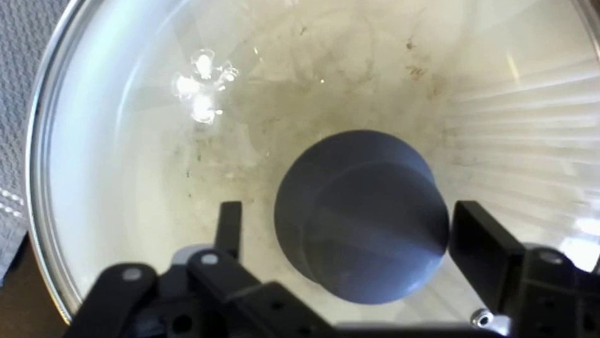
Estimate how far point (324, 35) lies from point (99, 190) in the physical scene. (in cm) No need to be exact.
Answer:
They're about 15 cm apart.
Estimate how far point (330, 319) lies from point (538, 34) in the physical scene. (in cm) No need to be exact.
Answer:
They're about 20 cm apart.
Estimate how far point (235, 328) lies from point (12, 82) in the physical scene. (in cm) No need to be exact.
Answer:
They're about 22 cm apart.
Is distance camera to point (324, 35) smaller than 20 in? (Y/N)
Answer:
Y
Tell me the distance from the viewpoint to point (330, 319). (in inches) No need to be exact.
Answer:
12 in from the camera.
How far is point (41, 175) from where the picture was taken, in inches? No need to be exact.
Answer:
8 in, roughly.
